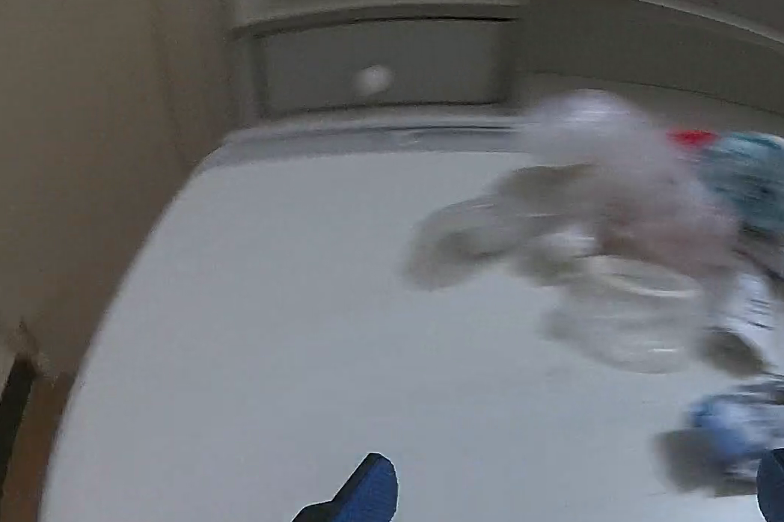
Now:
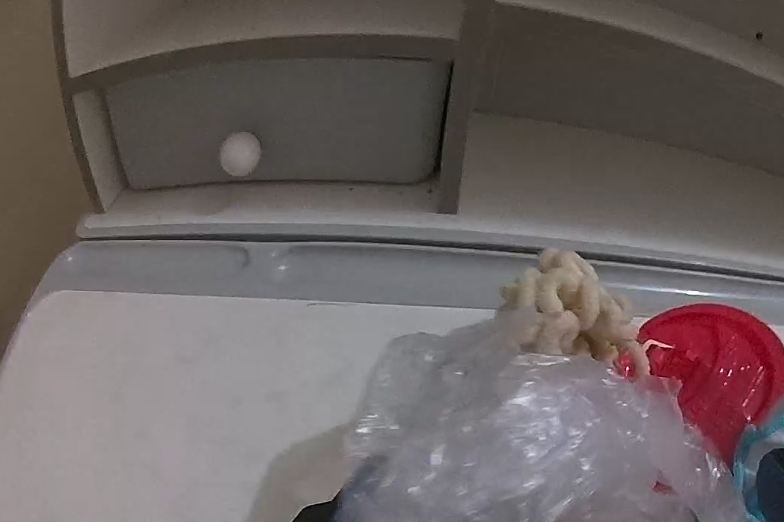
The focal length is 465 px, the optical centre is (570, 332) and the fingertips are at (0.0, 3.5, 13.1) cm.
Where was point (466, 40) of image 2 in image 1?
[519, 6]
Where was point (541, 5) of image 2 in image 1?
out of view
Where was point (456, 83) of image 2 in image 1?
[512, 37]
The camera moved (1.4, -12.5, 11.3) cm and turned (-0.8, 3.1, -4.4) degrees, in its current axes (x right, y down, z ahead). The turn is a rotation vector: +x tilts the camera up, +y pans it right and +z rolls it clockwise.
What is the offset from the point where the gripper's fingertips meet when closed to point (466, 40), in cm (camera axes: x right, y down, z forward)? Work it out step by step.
In image 1: (519, 6)
Lens distortion: too large to triangulate
Depth: about 18.2 cm
Right of the camera: about -4.8 cm
Down from the camera: about -13.6 cm
Offset = (right, down, depth) - fingertips = (-4.8, -13.6, 18.2) - (0.0, 3.5, 13.1) = (-4.8, -17.1, 5.1) cm
Between the fingers? no
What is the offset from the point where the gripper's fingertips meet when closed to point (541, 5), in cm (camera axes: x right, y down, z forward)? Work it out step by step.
In image 1: out of view, so can't triangulate
Depth: about 17.6 cm
Right of the camera: about -1.3 cm
Down from the camera: about -15.2 cm
Offset = (right, down, depth) - fingertips = (-1.3, -15.2, 17.6) - (0.0, 3.5, 13.1) = (-1.3, -18.7, 4.5) cm
Between the fingers? no
